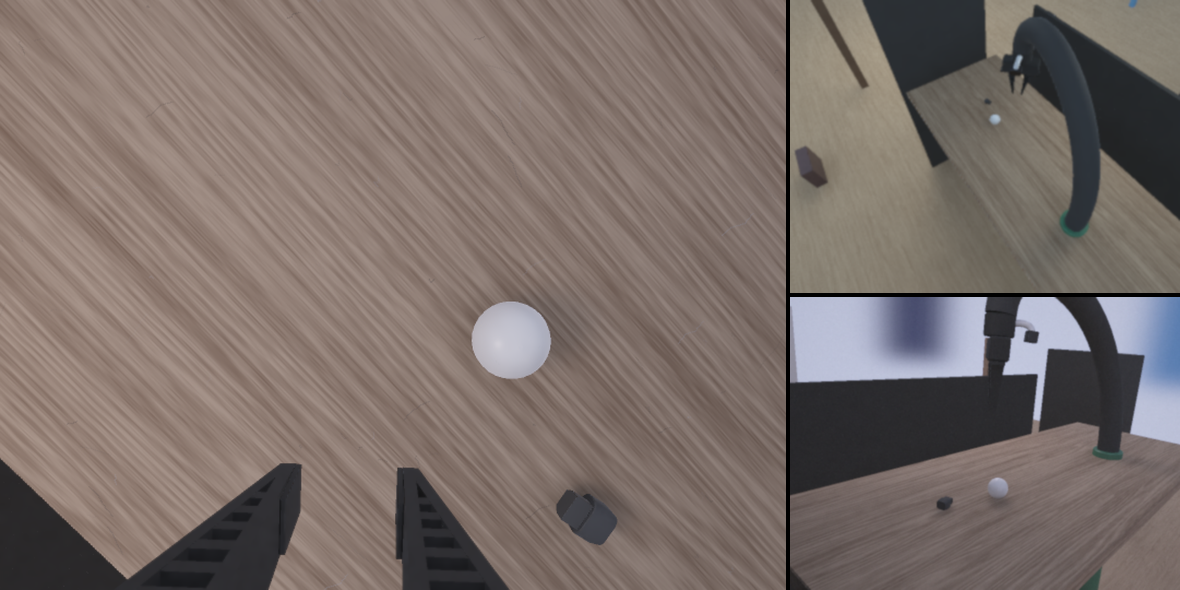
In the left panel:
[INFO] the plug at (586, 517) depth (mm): 315
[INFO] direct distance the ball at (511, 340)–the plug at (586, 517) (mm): 124
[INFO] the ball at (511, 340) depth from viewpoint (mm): 278
